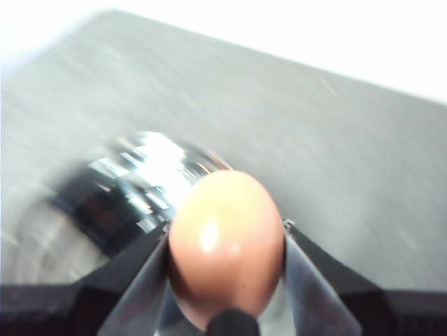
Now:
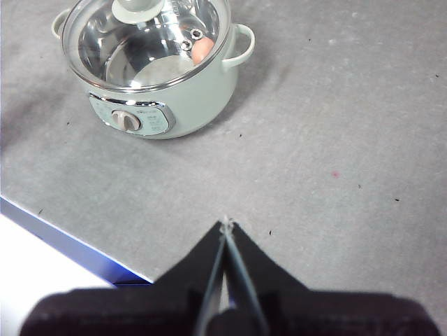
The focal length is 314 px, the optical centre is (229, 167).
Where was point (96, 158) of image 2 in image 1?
out of view
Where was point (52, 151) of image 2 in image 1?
out of view
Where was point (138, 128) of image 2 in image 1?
out of view
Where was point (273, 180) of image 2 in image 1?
out of view
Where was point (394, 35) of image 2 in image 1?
out of view
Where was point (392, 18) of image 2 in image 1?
out of view
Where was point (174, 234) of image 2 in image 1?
out of view
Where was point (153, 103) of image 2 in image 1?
out of view
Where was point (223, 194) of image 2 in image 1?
out of view
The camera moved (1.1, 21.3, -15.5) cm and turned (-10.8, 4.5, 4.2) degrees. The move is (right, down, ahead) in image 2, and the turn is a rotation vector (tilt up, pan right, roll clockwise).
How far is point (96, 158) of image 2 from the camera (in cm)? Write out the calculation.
In image 1: out of view, so can't triangulate
Estimated depth ≈ 51.0 cm
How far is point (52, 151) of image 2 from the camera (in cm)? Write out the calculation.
In image 1: out of view, so can't triangulate
Estimated depth ≈ 52.1 cm
